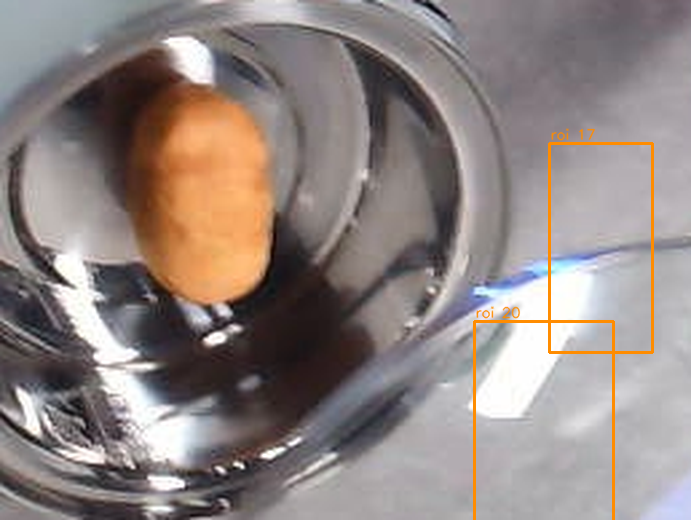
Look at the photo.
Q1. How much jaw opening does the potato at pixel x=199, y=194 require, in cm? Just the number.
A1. 5.5

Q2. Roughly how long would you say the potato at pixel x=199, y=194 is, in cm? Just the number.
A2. 8.7

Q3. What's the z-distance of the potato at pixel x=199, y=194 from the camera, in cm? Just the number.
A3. 45.7

